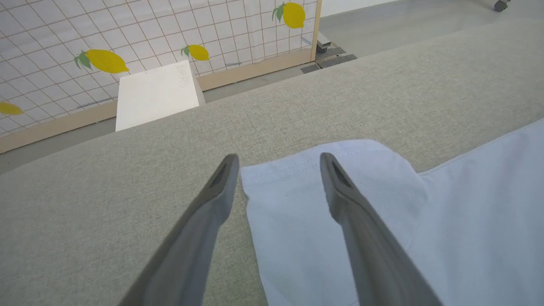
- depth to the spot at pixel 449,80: 25 cm
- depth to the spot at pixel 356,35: 97 cm
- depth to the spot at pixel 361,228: 7 cm
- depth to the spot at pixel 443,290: 13 cm
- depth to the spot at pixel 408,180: 17 cm
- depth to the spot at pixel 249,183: 18 cm
